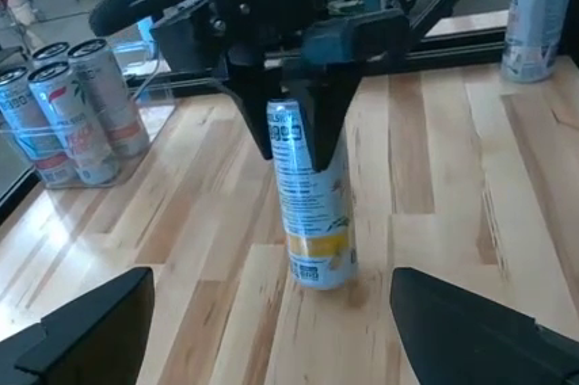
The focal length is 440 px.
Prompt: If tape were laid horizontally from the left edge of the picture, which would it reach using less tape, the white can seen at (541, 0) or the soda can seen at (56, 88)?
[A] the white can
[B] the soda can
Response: B

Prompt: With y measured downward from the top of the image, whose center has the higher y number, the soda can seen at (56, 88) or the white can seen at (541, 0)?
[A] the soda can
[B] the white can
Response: A

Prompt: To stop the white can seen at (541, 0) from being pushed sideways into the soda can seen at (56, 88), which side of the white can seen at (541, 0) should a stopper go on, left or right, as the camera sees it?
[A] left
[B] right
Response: A

